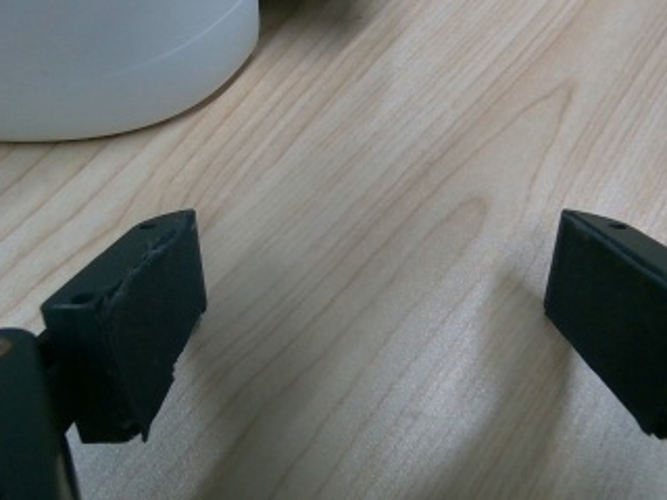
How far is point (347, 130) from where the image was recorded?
0.405 ft

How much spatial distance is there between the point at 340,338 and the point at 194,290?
0.033 m

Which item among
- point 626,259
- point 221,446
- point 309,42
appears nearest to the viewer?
point 626,259

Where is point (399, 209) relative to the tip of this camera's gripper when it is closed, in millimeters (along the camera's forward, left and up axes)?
(2, -3, 12)

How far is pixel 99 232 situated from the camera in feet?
0.367

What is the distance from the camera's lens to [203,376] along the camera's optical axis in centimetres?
9.7

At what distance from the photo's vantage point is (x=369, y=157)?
0.393ft

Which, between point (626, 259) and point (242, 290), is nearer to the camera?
point (626, 259)

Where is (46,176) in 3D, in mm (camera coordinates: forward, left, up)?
(119, 74, 19)

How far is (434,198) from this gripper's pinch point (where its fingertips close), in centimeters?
2.0

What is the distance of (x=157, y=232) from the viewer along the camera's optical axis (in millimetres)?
84

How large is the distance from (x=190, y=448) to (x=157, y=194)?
0.062 meters

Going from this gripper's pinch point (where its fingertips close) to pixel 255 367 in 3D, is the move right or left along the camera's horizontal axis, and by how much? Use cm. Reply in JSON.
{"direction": "left", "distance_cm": 3.0}

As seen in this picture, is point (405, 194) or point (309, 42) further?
point (309, 42)

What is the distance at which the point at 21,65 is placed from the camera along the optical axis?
0.320 ft

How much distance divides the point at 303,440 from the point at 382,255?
0.146 feet

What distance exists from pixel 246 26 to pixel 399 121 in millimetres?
47

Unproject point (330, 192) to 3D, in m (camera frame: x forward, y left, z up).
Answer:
(0.116, 0.001, 0.015)

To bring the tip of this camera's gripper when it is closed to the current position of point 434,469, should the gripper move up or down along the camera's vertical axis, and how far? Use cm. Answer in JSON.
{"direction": "down", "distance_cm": 4.2}

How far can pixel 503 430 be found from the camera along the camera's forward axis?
0.091 m

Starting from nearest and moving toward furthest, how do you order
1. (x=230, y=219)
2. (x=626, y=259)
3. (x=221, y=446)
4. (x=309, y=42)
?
(x=626, y=259)
(x=221, y=446)
(x=230, y=219)
(x=309, y=42)

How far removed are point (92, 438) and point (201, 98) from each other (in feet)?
0.286

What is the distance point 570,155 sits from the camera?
12.0cm

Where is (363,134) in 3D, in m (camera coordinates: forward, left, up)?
(0.123, -0.008, 0.031)

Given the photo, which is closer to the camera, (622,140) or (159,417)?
(159,417)

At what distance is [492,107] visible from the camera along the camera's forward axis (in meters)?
0.126

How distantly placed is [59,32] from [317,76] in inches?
2.55
